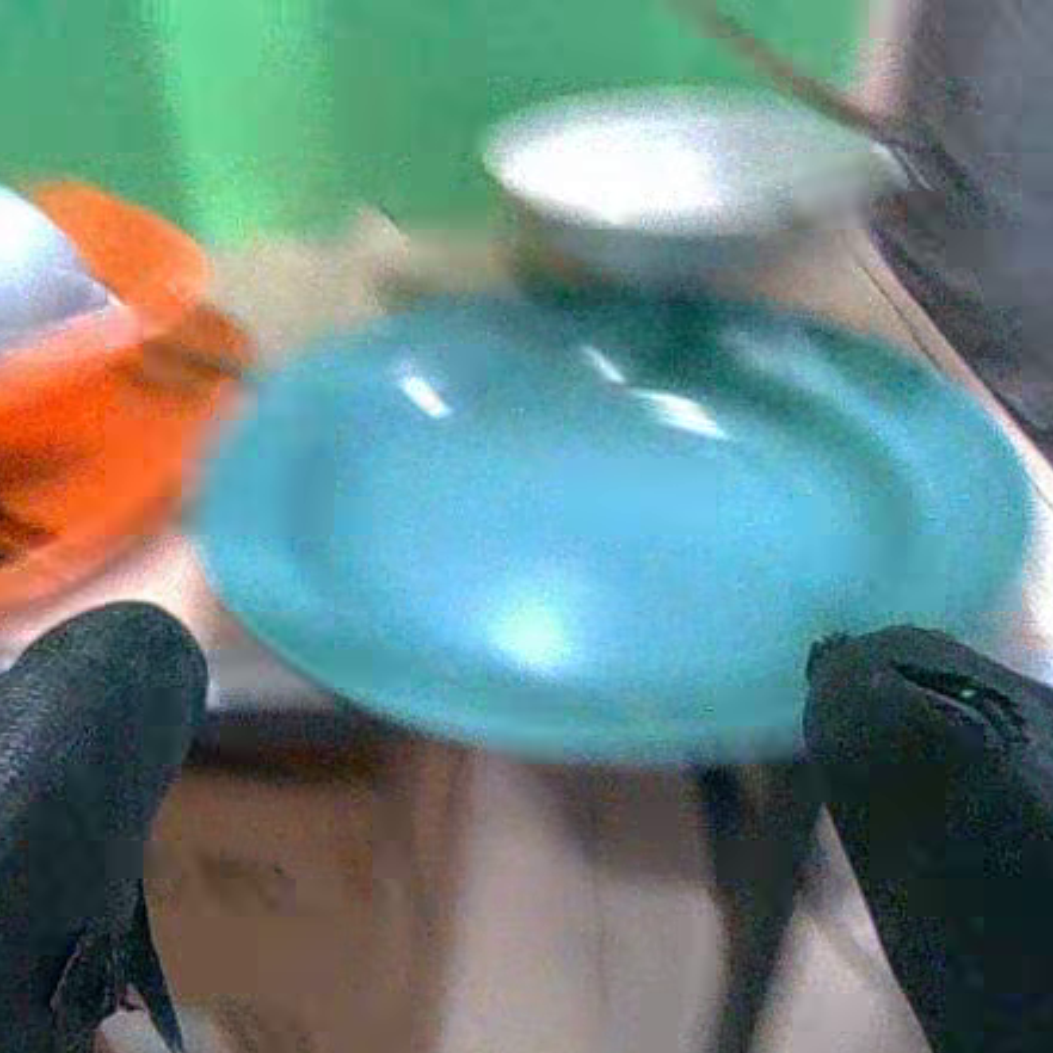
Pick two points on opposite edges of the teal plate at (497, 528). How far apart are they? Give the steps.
Real size ≈ 20.9 cm
Edge pixels: (196, 522), (1024, 541)
Size in pixels = √((1024 − 196)² + (541 − 522)²) = 828 px
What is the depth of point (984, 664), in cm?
8.1
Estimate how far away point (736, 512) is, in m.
0.286
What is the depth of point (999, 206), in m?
0.669
